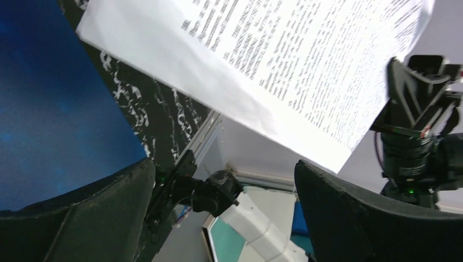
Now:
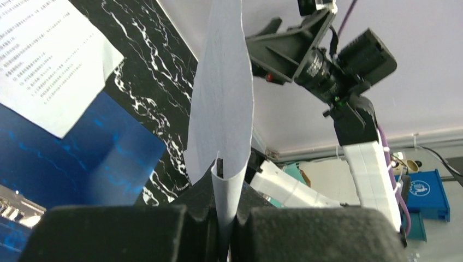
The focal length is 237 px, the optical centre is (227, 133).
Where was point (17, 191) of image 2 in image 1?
out of view
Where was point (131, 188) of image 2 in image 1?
hidden
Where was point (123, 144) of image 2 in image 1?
[89, 142]
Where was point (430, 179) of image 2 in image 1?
hidden
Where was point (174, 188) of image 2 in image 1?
hidden
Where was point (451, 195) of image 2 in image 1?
hidden
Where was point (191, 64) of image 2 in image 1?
hidden
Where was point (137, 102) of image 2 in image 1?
[120, 89]
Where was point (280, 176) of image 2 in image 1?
[254, 212]
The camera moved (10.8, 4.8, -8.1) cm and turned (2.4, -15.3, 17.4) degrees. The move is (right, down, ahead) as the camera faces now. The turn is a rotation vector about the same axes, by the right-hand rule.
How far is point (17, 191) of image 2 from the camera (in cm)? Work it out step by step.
Match in image 1: out of view, so can't triangulate
Depth ≈ 30.5 cm
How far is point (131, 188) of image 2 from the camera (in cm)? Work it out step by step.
Match in image 1: hidden, so can't triangulate
Depth ≈ 43.3 cm
